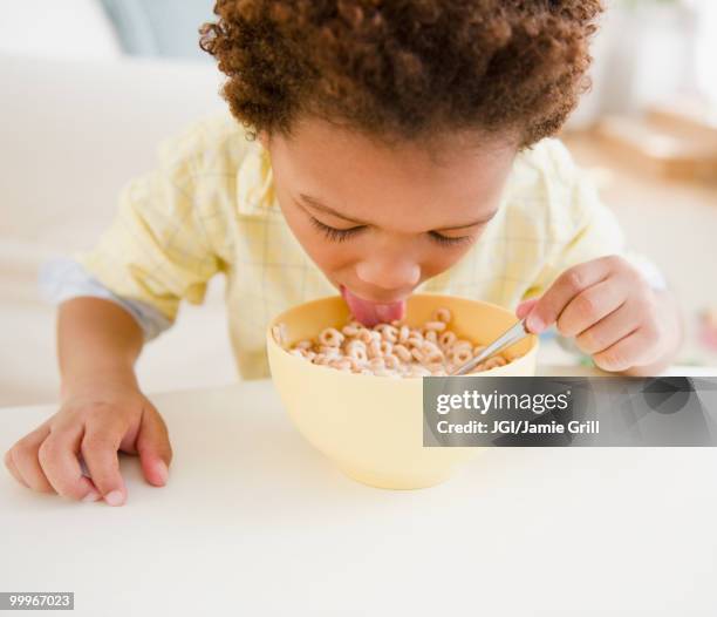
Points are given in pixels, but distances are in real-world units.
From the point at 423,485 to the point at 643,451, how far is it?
0.20 meters

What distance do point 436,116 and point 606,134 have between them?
427 centimetres

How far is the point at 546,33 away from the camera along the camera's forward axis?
54 centimetres

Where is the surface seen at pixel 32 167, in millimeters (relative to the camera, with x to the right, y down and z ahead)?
(-611, -264, 1505)

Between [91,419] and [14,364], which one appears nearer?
[91,419]

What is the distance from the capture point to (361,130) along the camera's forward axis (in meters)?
0.55

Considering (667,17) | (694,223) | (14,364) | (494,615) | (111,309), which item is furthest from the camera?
(667,17)

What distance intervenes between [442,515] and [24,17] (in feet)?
5.02

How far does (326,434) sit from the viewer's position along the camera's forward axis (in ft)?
1.89

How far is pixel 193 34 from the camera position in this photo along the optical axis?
1987 mm

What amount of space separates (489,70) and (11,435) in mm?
488

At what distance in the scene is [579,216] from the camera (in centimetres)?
95

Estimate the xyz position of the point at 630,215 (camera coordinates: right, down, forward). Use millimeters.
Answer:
(1081, -370, 3188)

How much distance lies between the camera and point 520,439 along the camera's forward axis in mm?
639

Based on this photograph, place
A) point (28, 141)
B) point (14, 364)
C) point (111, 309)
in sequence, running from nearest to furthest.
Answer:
point (111, 309), point (14, 364), point (28, 141)

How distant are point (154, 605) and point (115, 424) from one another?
208 mm

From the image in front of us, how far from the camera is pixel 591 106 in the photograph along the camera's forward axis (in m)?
4.98

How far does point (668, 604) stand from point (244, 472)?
315mm

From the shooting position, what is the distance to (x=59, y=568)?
0.52 meters

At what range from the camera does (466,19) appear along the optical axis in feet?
1.64

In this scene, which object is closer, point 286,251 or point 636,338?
point 636,338

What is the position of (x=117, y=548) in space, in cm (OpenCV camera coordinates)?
(-16, 16, 54)

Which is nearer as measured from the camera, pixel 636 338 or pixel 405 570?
pixel 405 570
